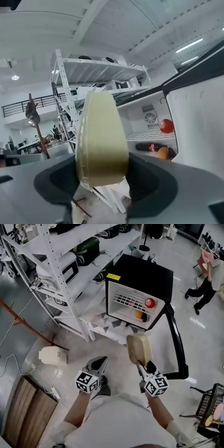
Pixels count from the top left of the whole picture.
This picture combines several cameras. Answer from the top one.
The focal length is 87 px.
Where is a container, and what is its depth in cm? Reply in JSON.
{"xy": [101, 137], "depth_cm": 8.3}
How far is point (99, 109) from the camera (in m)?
0.108
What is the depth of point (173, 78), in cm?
19.9
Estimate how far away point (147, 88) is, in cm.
169.5
